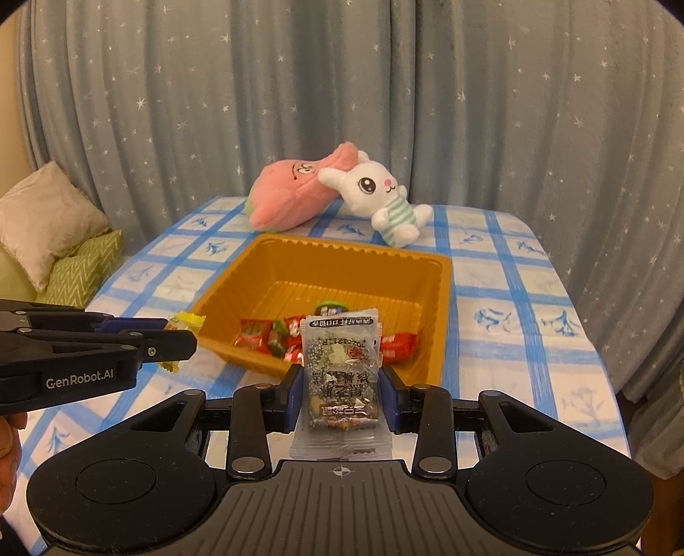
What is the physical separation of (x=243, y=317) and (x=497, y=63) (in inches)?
28.66

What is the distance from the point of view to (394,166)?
689mm

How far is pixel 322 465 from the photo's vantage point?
0.057 meters

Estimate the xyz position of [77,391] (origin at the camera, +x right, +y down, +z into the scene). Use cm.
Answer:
(-10.4, 3.8, 8.9)

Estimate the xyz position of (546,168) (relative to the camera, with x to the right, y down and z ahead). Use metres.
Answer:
(0.497, -0.308, 0.613)

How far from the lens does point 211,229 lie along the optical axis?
25.05 inches

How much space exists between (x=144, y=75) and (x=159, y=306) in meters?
0.725

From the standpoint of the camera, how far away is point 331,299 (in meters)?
0.431

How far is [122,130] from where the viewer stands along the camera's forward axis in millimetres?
769

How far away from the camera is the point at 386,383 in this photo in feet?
0.389

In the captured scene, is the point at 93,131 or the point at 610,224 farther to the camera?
the point at 93,131

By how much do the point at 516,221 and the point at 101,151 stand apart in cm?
130.0

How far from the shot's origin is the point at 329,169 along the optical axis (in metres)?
0.490

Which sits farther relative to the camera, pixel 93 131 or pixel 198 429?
pixel 93 131

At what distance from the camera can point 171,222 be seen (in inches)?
36.22

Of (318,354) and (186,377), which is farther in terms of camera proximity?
(186,377)

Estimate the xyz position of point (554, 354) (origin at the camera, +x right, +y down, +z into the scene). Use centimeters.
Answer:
(26.5, 7.4, 32.9)

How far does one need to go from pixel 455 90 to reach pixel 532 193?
324 millimetres

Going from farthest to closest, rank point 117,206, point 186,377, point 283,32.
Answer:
1. point 117,206
2. point 283,32
3. point 186,377

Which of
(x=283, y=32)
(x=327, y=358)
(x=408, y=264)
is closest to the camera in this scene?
(x=327, y=358)

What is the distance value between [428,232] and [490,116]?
0.335m

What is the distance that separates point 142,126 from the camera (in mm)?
714

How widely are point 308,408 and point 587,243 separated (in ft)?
2.938
